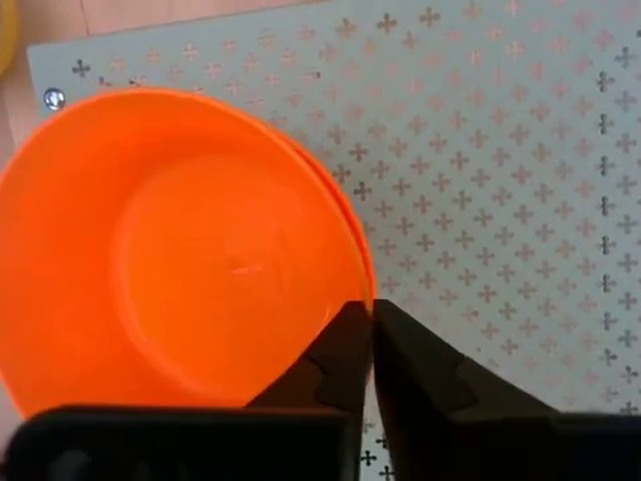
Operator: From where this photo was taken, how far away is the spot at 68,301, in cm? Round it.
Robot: Around 14 cm.
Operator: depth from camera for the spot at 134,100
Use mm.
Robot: Around 109 mm.
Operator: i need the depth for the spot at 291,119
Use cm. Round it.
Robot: Around 19 cm.
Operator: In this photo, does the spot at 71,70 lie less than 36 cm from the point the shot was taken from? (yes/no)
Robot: Yes.
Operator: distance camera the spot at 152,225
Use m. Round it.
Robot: Around 0.15 m.
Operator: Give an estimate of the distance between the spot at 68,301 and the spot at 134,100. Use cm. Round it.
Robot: Around 7 cm.
